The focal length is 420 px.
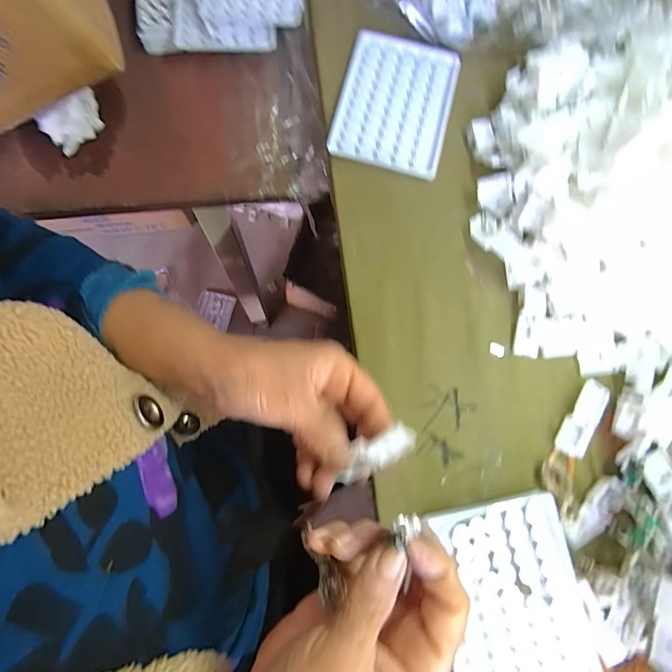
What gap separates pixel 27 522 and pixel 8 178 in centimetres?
35.2

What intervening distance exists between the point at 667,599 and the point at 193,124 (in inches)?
21.24

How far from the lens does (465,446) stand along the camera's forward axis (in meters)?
0.32

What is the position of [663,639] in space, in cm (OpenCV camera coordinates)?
(20.8, 19.3, 26.5)

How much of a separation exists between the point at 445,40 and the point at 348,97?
104mm

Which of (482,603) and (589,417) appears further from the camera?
(589,417)

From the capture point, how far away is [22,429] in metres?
0.21

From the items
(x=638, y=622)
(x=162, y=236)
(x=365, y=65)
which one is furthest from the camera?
(x=162, y=236)

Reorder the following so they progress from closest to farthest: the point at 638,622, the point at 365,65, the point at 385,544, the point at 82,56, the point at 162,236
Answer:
the point at 385,544, the point at 638,622, the point at 82,56, the point at 365,65, the point at 162,236

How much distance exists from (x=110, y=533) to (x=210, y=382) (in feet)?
0.32

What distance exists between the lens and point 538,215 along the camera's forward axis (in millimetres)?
337

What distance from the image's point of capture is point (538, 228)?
1.090ft

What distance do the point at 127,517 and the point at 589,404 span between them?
32.6cm

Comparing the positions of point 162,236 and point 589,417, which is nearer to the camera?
point 589,417

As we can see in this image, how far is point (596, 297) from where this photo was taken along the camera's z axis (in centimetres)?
32.5

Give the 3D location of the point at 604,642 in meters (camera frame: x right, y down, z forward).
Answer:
(0.181, 0.207, 0.281)

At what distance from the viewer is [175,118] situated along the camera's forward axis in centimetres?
42.0

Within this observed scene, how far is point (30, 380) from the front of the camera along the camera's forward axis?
220 millimetres

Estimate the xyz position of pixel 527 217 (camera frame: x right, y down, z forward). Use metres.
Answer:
(0.155, -0.096, 0.341)

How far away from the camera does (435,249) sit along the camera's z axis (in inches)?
13.79

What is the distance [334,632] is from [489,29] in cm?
46.5

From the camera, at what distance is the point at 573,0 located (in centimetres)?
37.8

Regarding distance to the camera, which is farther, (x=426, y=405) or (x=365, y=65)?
(x=365, y=65)
